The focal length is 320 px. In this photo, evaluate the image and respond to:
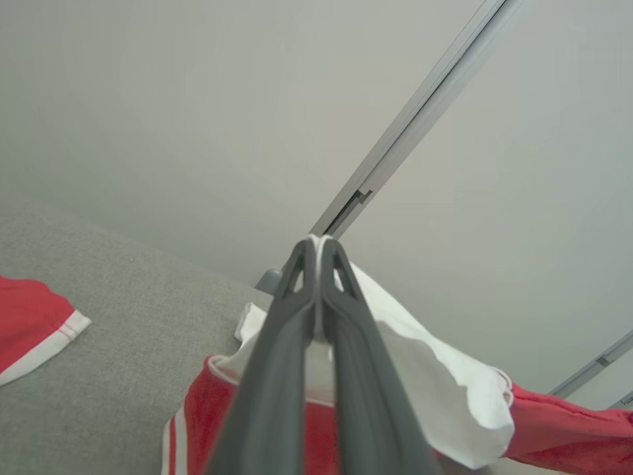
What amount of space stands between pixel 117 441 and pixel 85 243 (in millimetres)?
201

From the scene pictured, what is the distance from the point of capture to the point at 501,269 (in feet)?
2.616

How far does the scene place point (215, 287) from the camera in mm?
382

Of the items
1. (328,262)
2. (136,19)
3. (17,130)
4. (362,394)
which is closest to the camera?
(362,394)

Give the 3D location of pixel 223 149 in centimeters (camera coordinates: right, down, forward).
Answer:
(-16.7, -15.8, 58.2)

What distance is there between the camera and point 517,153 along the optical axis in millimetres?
650

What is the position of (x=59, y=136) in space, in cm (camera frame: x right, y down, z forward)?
(-43.3, -17.0, 53.8)

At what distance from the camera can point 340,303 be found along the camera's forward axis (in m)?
0.078

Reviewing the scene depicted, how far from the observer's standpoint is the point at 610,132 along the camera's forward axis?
2.118ft

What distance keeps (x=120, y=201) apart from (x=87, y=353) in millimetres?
451

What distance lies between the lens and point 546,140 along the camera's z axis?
2.106ft

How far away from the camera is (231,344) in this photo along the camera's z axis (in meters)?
0.319

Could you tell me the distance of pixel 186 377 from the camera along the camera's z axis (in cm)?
26.2

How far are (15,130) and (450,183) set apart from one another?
0.795m

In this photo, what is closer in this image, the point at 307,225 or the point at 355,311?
the point at 355,311

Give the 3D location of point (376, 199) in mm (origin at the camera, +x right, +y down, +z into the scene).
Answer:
(123, -79, 670)

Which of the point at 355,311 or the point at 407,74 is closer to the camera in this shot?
the point at 355,311

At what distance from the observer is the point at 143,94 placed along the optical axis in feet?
1.714

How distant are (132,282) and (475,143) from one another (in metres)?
0.628

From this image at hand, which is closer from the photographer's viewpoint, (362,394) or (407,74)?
(362,394)

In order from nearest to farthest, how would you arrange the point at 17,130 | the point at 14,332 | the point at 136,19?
the point at 14,332 → the point at 136,19 → the point at 17,130

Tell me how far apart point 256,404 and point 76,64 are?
0.636 meters

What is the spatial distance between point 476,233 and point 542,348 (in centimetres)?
53.1
